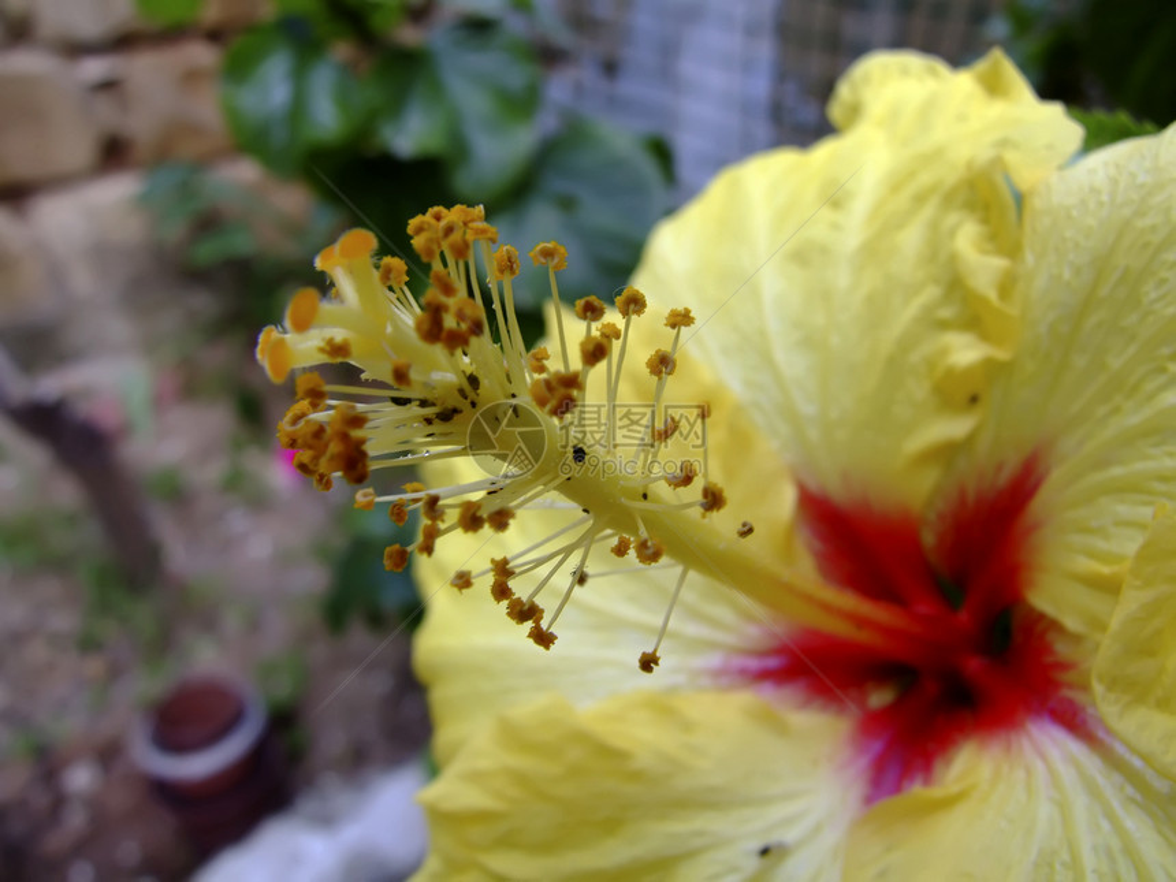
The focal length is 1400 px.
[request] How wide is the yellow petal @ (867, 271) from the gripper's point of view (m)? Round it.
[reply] 0.05 m or so.
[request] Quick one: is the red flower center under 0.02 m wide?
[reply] no
